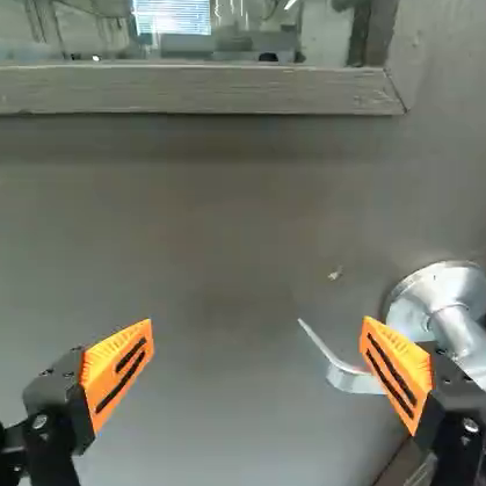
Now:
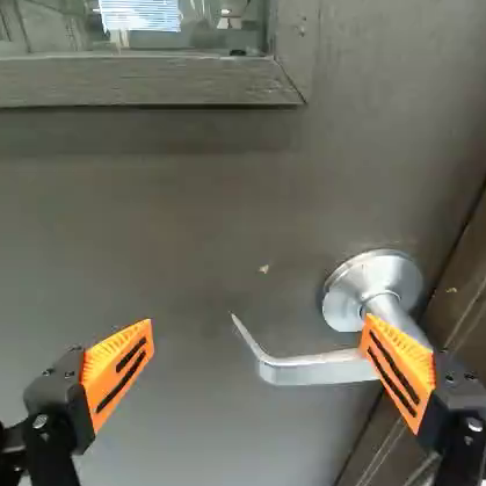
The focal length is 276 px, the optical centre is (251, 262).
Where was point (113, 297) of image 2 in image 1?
[182, 297]
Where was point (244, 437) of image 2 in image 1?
[283, 441]
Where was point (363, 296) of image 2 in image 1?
[432, 307]
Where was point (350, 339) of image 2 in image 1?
hidden
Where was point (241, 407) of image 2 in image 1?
[286, 411]
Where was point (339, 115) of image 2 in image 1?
[434, 126]
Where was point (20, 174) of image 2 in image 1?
[116, 176]
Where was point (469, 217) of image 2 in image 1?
out of view
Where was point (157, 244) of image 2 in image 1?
[233, 247]
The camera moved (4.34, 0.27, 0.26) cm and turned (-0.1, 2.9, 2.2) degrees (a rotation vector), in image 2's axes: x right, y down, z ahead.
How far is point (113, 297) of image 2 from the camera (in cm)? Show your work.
In image 1: (182, 297)
Lens distortion: small
Corrected for the turn = (182, 297) rotated by (0.1, -2.9, -2.2) degrees = (168, 300)
Disparity in x = 168 − 113 = 55 px
Pixels from centre = 168 − 251 = -83 px
Depth = (focal length × move right − pixels from centre × move ahead) ÷ disparity = (276 × 4.34 − (-83) × 0.26) ÷ 55 = (1197.84 − (-21.58)) ÷ 55 = 1219.42 ÷ 55 = 22.2 cm
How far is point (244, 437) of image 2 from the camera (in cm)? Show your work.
In image 1: (283, 441)
Lens distortion: small
Corrected for the turn = (283, 441) rotated by (0.1, -2.9, -2.2) degrees = (276, 438)
Disparity in x = 276 − 244 = 32 px
Pixels from centre = 276 − 251 = 25 px
Depth = (focal length × move right − pixels from centre × move ahead) ÷ disparity = (276 × 4.34 − 25 × 0.26) ÷ 32 = (1197.84 − 6.5) ÷ 32 = 1191.34 ÷ 32 = 37.2 cm
